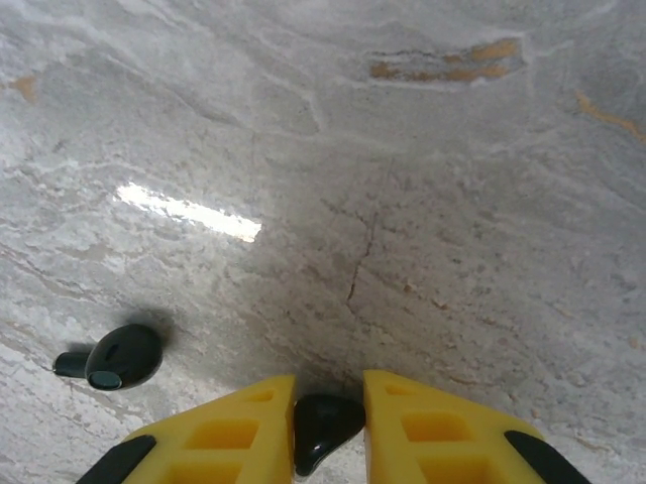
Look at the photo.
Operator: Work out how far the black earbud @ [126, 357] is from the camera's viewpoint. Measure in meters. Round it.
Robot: 0.08 meters
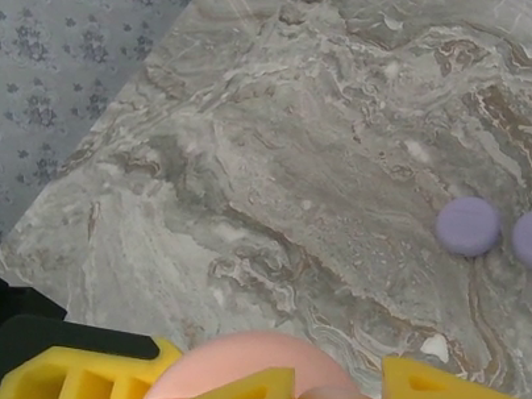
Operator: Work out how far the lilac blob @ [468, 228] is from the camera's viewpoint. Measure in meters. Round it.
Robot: 0.40 meters
